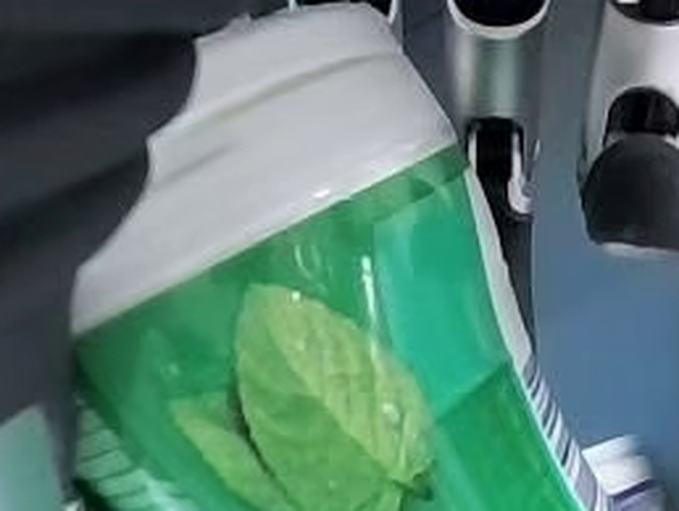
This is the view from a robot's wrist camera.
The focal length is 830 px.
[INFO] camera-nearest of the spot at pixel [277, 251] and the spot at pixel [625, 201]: spot at pixel [277, 251]
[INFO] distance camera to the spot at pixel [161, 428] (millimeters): 83
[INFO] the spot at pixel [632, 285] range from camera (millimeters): 343
